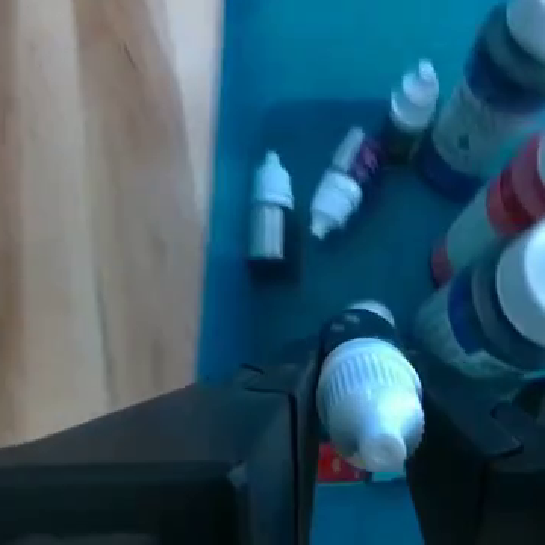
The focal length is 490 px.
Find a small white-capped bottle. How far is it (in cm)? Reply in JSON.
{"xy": [368, 389], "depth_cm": 7.7}
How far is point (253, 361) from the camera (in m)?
0.186
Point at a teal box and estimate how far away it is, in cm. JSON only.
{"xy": [274, 91], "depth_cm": 22.3}
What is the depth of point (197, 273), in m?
0.196
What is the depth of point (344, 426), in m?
0.077
